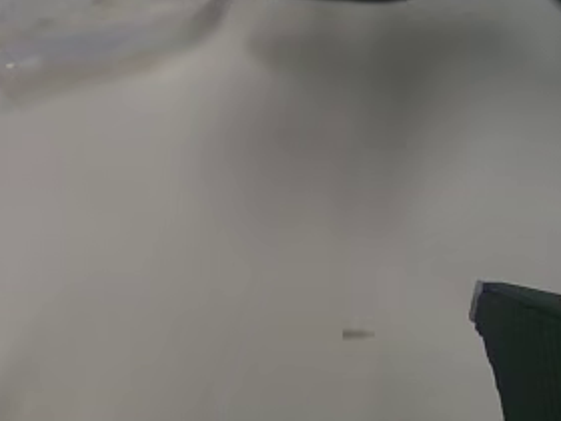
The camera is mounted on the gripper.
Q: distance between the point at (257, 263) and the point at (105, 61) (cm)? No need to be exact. approximately 11 cm
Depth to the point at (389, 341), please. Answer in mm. approximately 168 mm
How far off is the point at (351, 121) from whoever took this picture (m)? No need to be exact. approximately 0.23 m
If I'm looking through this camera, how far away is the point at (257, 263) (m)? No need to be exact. approximately 0.19 m
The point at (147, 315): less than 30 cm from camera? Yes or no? yes
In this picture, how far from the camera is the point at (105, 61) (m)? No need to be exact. approximately 0.26 m
